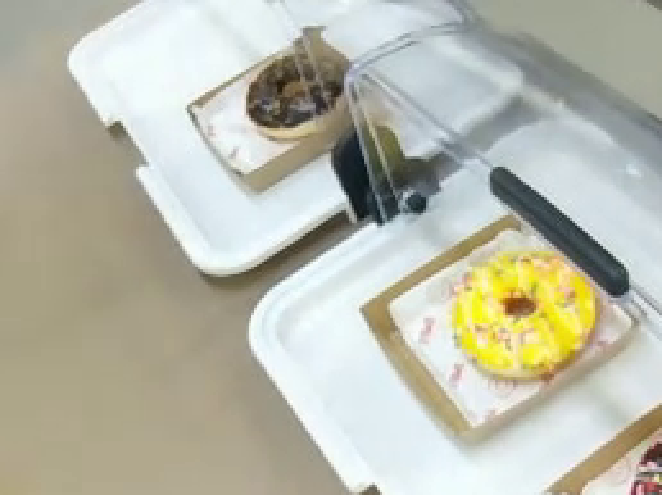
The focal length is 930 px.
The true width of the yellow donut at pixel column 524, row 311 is 9.3 centimetres.
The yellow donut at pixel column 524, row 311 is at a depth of 58.8 centimetres.
